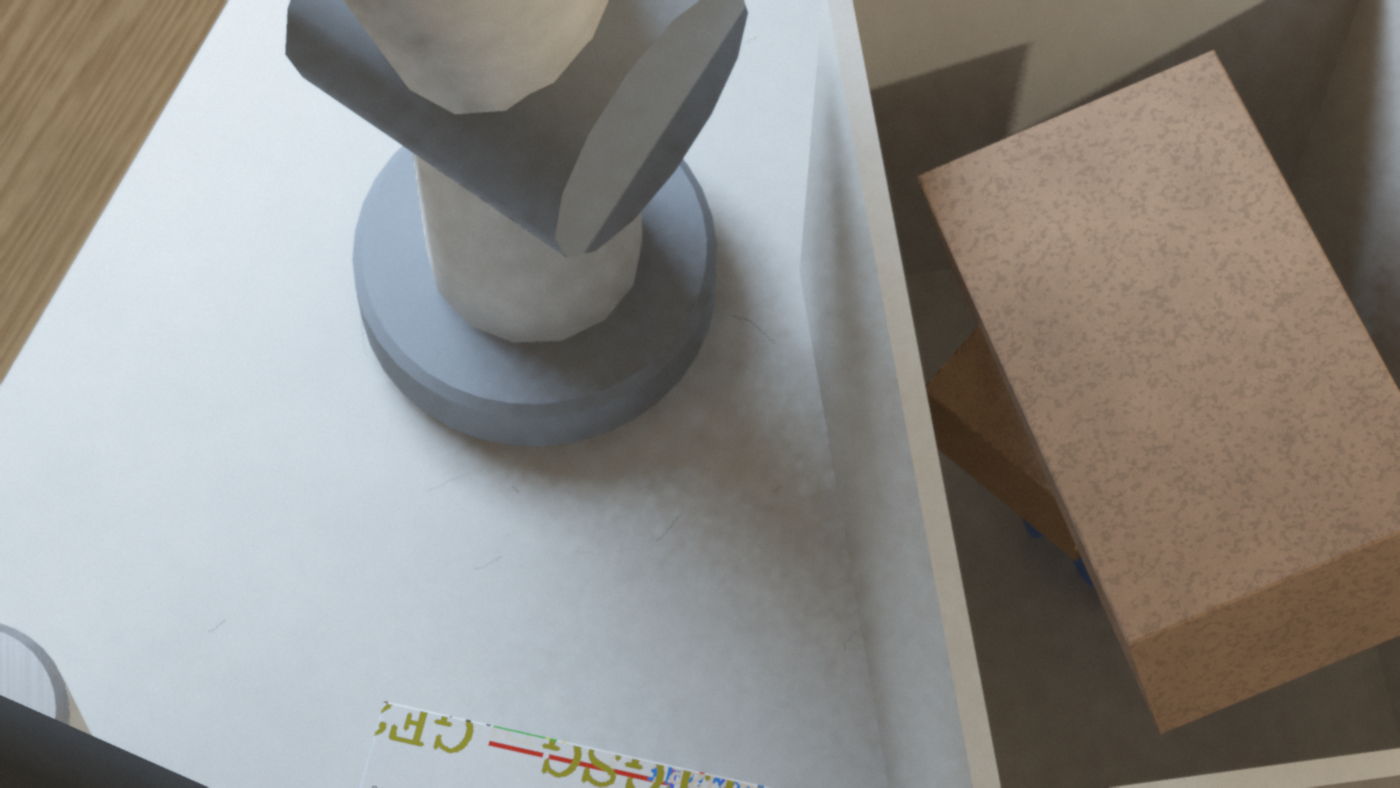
Please tell me the depth of the box at <1186, 385> as seen from the camera. [cm] Round it. Use a full sentence.
As far as I can tell, the box at <1186, 385> is 102 cm from the camera.

Work out which of point <545, 62> and point <1270, 724> is closer to the camera. Use a full sentence.
Comparing point <545, 62> with point <1270, 724>, the nearer to the camera is point <545, 62>.

Next, the distance between point <905, 154> and the box at <1186, 385>. [cm] Round it. Use a full sentence.
The estimated distance from the box at <1186, 385> to point <905, 154> is 21 cm.

